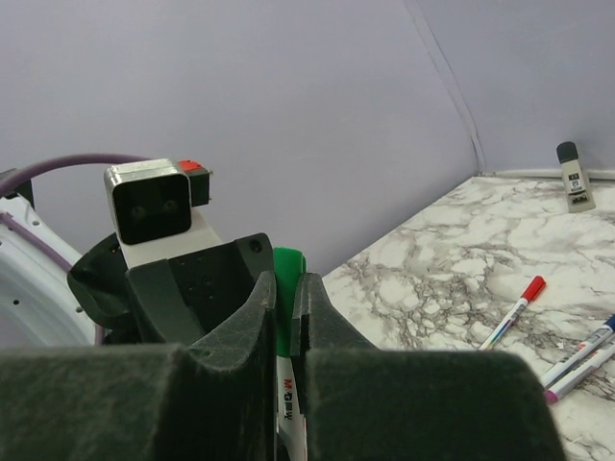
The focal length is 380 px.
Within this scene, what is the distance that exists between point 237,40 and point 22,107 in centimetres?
37.5

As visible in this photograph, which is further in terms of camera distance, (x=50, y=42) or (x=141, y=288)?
(x=50, y=42)

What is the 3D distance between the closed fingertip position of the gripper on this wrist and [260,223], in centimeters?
60.6

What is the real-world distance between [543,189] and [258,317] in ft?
2.329

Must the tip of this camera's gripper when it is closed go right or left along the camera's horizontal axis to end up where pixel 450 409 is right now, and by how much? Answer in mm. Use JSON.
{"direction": "right", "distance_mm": 18}

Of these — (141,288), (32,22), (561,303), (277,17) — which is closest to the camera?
(141,288)

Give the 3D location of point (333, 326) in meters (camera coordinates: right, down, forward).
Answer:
(0.006, 0.022, 0.090)

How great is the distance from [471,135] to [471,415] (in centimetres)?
92.9

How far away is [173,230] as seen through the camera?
22.4cm

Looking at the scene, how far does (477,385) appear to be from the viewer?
0.032 meters

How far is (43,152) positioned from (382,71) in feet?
2.129

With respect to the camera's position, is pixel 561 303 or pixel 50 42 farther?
pixel 50 42

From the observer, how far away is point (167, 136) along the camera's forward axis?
683 mm

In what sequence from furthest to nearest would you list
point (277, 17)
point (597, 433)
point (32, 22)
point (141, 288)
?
point (277, 17), point (32, 22), point (597, 433), point (141, 288)

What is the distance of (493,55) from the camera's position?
26.98 inches

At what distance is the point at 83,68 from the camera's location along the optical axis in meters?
0.624

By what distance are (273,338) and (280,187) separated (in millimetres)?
691

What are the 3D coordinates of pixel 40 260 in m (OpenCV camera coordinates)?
(-0.236, 0.025, 0.329)

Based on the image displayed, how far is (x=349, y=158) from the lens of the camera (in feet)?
2.601

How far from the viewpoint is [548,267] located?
1.591 ft

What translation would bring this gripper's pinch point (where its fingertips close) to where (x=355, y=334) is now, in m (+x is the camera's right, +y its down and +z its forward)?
(0.017, 0.005, -0.065)

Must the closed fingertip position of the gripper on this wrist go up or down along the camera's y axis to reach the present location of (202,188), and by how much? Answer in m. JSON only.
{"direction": "up", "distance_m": 0.044}

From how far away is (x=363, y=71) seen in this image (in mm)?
767

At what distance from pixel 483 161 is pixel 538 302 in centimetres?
51.0

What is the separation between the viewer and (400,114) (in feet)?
2.648

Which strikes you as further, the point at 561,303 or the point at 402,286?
the point at 402,286

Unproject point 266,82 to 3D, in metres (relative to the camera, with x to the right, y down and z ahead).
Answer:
(-0.081, -0.285, 0.716)
